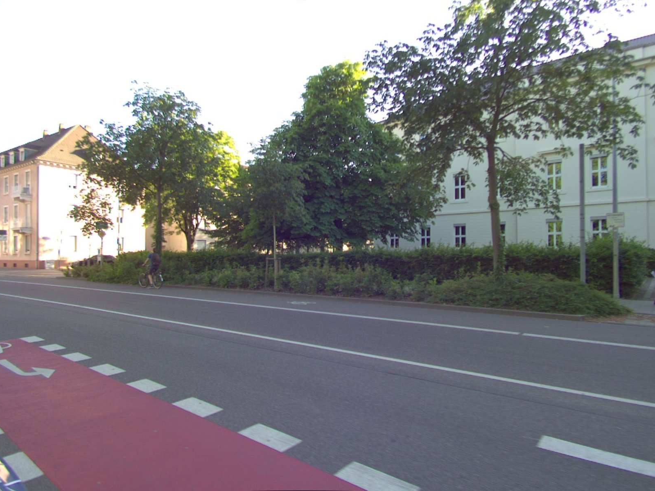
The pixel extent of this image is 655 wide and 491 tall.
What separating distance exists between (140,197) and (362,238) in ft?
48.8

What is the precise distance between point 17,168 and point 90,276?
29.1m

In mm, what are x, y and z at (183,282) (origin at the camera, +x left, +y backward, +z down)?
(7403, -20592, 1825)

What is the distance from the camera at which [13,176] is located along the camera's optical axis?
147ft

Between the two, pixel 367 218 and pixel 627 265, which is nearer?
pixel 627 265

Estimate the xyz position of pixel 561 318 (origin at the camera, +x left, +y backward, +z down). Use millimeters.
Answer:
(-5575, -10144, 1687)

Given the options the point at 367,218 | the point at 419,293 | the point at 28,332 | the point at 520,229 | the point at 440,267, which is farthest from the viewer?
the point at 520,229

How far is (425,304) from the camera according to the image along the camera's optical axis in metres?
12.2

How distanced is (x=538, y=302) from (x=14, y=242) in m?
53.0

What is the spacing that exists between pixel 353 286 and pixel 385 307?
10.5ft

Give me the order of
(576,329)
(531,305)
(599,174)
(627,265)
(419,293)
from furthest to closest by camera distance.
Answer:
1. (599,174)
2. (627,265)
3. (419,293)
4. (531,305)
5. (576,329)

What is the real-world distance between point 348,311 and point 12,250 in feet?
162

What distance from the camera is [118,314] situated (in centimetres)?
980

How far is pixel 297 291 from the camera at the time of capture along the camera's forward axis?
1543cm

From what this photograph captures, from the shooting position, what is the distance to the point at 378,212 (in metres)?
25.2

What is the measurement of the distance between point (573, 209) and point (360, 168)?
1531cm

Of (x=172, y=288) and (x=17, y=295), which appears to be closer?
(x=17, y=295)

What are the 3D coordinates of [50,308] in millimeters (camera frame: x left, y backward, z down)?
(7684, -10885, 1701)

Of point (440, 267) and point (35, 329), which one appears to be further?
point (440, 267)

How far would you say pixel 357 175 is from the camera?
1021 inches

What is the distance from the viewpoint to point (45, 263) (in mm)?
41170

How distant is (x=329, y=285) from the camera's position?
14.6 meters

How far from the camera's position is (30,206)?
42208 millimetres
